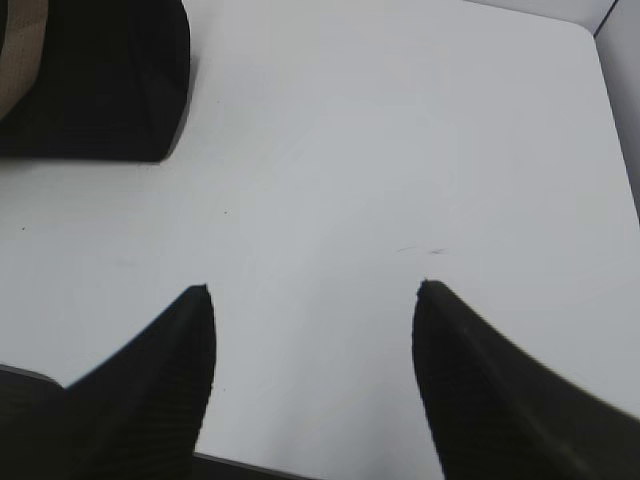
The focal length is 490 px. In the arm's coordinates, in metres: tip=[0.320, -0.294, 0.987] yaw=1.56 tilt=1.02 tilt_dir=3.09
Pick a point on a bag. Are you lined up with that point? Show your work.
Bag: at (105, 97)
Spot straight below the gripper: (291, 459)
Gap right in the image: about -0.143 m
Gap up in the image: about 0.236 m
Image right, in the arm's axes = (cos(yaw), sin(yaw)) = (cos(1.56), sin(1.56)) = (0.011, 1.000)
Image up, in the arm's axes = (-sin(yaw), cos(yaw)) = (-1.000, 0.011)
Move = gap right * image right + gap up * image up = -0.143 * (0.011, 1.000) + 0.236 * (-1.000, 0.011) = (-0.238, -0.140) m
Goal = tip + move = (0.320, -0.294) + (-0.238, -0.140) = (0.082, -0.434) m
Distance to move = sqrt((-0.238)^2 + (-0.140)^2) = 0.276 m
Lined up (within 0.02 m)? 0.276 >= 0.02, so no
